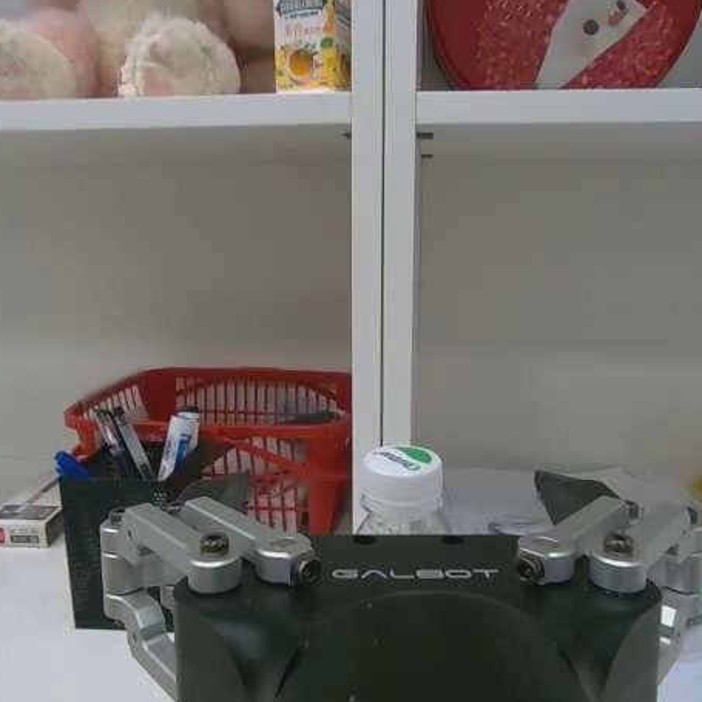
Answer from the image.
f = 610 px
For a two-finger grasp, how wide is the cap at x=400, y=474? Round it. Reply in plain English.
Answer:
The cap at x=400, y=474 is roughly 3 cm across.
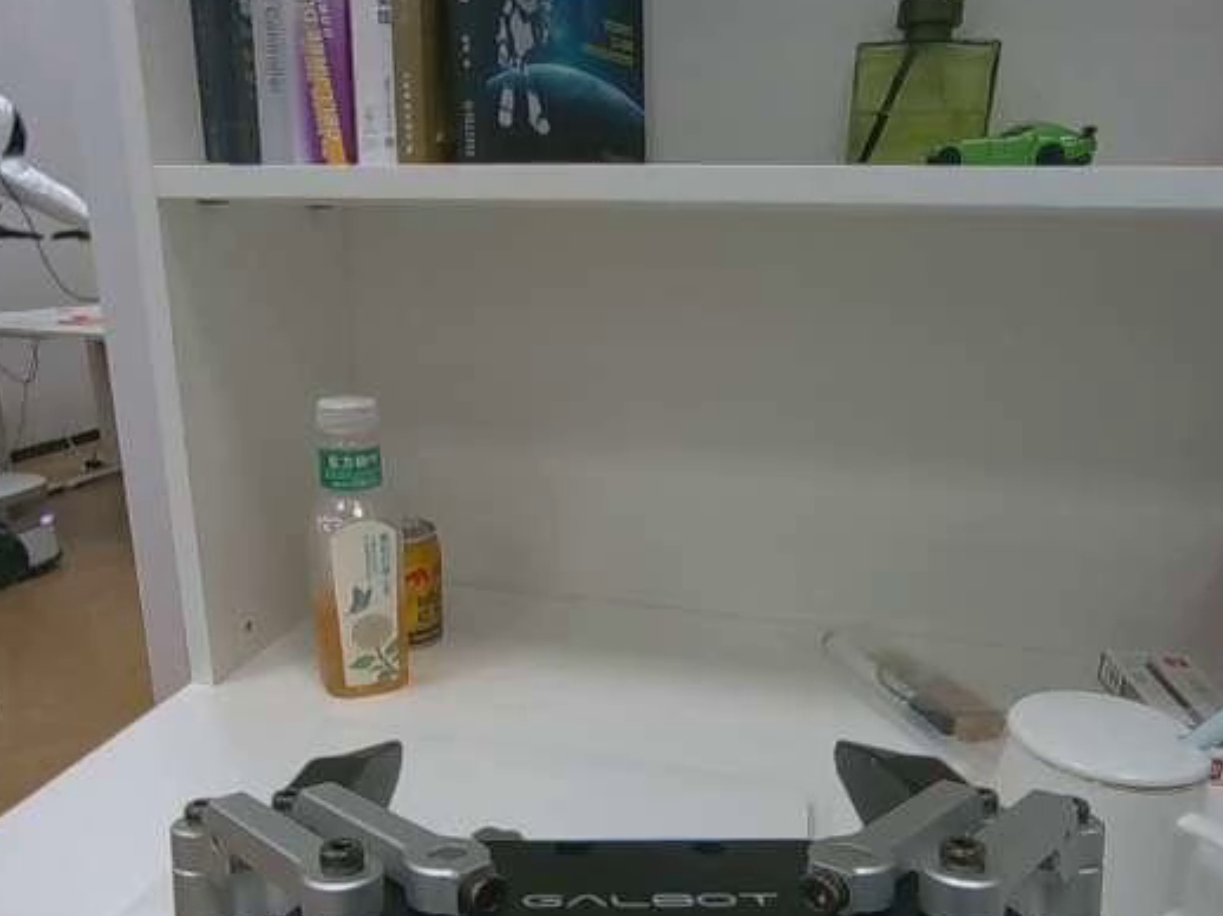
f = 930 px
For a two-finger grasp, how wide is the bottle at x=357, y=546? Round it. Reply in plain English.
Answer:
The bottle at x=357, y=546 is roughly 6 cm across.
